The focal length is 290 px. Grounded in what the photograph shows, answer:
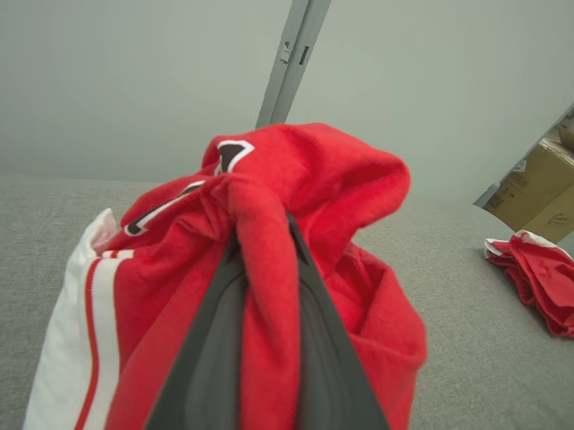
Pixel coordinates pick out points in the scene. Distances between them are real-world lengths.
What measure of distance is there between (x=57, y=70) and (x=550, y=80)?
1.105 m

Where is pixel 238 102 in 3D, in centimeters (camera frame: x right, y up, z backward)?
(-9.3, 22.0, -54.6)

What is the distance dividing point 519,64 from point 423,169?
0.325 m

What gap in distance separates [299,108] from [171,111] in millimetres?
257

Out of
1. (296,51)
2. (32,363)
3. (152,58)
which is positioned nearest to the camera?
(32,363)

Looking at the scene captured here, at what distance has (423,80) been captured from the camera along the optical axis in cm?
64.5

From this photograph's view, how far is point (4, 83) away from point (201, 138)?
31.9 cm

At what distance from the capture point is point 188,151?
58.2cm

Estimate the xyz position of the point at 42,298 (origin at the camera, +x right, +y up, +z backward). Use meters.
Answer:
(-0.165, -0.058, -0.177)

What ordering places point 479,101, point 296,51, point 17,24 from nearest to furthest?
1. point 17,24
2. point 296,51
3. point 479,101

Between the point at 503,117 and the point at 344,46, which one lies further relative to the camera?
the point at 503,117

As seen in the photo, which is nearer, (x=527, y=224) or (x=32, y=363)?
(x=32, y=363)

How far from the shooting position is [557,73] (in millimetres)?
761

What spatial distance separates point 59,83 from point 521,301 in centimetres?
68.9

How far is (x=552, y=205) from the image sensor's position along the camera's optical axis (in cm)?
96.2

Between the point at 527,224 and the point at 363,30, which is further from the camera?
the point at 527,224

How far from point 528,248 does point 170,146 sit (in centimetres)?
58.9

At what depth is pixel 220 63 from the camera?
47.9cm

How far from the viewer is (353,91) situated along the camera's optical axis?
60.9 cm

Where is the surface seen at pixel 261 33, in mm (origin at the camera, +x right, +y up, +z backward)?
(-42, 309, -474)

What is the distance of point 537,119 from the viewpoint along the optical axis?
0.867 m

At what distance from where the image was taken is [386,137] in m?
0.727

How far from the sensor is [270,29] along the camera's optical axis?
0.474 meters
